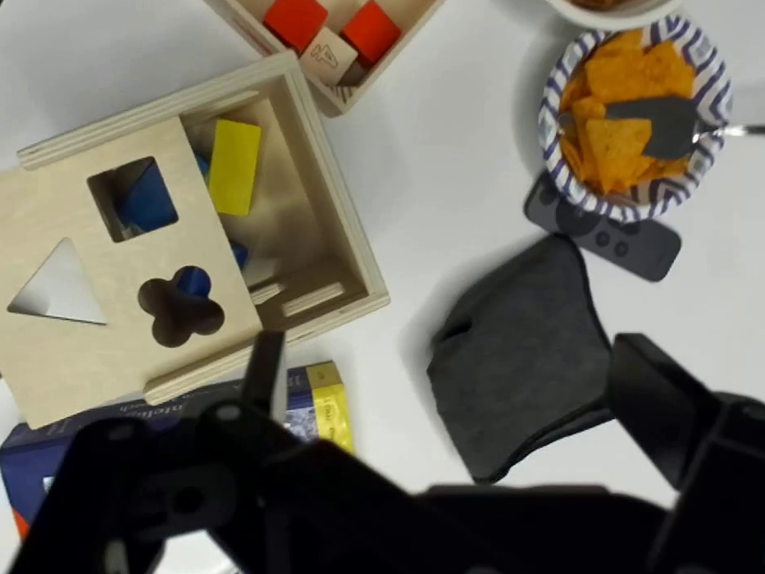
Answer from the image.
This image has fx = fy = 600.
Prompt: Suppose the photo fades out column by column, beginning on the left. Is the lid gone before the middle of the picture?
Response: yes

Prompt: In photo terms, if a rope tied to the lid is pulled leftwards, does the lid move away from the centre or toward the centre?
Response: away from the centre

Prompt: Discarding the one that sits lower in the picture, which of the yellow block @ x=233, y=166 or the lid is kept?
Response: the yellow block

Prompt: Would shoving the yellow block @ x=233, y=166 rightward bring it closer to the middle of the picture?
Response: yes

